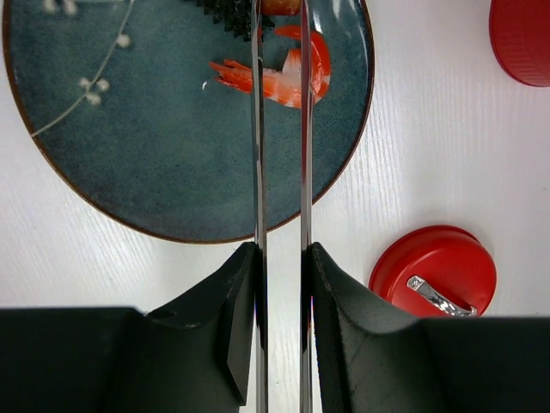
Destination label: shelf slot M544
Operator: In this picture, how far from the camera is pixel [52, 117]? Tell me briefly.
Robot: It's about 20 cm away.
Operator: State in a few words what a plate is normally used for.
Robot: Serving or holding food.
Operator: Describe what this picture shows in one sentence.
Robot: A black two-fingered gripper with long metal tips reaches over a dark plate holding a shrimp and other items, with two red objects to the right on a white surface.
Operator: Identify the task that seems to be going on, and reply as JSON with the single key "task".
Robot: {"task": "picking up or arranging food on a plate"}
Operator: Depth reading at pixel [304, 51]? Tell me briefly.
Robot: About 19 cm.
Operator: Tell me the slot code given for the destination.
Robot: The destination slot code is M544.
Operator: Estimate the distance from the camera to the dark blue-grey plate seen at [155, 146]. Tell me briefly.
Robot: Maybe 22 cm.
